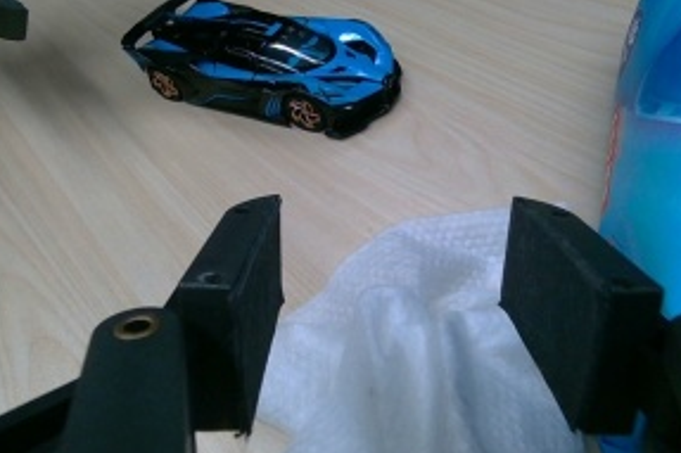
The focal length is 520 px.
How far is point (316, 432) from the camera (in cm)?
15.4
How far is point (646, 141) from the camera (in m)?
0.15
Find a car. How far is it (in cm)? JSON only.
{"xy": [293, 72], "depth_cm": 25.0}
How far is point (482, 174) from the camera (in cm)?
22.0
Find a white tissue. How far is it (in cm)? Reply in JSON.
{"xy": [409, 397], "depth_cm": 15.7}
